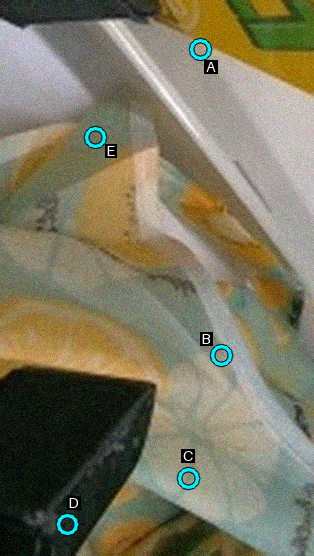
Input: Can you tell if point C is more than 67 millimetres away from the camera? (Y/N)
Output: Y
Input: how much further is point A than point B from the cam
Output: by 41 millimetres
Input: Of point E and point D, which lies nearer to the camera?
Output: The closer one is point D.
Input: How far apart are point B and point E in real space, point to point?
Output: Looks like 67 millimetres.
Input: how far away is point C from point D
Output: Roughly 78 millimetres in a straight line.
